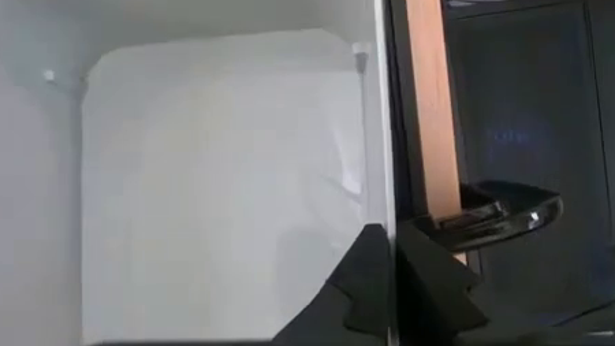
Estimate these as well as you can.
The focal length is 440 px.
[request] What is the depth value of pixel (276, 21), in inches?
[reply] 7.2 inches
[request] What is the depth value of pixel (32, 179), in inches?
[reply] 7.1 inches
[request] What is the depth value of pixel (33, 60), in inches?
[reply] 7.2 inches
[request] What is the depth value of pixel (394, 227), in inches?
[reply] 3.9 inches
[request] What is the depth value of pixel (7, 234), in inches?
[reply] 6.7 inches
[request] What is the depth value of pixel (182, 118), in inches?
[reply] 7.7 inches
